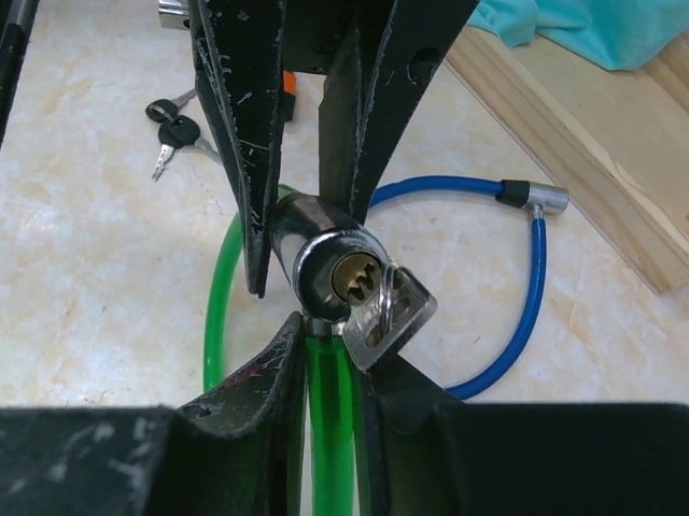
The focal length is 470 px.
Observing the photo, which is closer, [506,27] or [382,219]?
[382,219]

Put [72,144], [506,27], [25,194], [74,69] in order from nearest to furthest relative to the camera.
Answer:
1. [25,194]
2. [72,144]
3. [74,69]
4. [506,27]

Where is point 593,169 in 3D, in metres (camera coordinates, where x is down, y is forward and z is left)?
(-0.078, 0.405, -0.218)

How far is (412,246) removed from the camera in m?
0.39

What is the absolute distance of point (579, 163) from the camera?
41.3 cm

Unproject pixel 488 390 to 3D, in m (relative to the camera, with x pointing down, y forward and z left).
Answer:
(0.101, 0.352, -0.109)

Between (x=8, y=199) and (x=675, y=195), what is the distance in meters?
0.59

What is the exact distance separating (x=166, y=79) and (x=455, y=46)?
0.27 m

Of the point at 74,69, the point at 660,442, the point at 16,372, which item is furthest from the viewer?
the point at 74,69

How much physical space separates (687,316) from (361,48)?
0.44m

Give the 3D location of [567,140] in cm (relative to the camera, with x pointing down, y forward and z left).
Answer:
(-10.5, 41.0, -19.8)

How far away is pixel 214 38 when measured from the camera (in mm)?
99

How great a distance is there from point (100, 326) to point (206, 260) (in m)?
0.08

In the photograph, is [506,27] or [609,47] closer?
[506,27]

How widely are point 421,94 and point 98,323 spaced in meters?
0.28

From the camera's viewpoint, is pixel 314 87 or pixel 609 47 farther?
pixel 609 47

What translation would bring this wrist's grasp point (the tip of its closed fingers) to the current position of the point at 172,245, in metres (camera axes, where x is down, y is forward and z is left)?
(-0.031, 0.194, 0.123)

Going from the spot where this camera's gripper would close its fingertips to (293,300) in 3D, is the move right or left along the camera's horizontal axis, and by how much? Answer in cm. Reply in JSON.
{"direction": "left", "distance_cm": 3.4}

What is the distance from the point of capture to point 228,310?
333 mm

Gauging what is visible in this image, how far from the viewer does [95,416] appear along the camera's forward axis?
0.111ft

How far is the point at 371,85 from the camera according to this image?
4.45 inches

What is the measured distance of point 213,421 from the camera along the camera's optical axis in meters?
0.07

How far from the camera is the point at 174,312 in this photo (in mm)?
325

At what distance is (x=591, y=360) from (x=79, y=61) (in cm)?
49.2

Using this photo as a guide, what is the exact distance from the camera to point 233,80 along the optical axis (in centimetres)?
10.6

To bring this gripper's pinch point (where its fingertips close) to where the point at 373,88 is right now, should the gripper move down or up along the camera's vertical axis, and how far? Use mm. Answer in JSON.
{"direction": "up", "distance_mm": 63}

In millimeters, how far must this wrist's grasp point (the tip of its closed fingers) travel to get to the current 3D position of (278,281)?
206
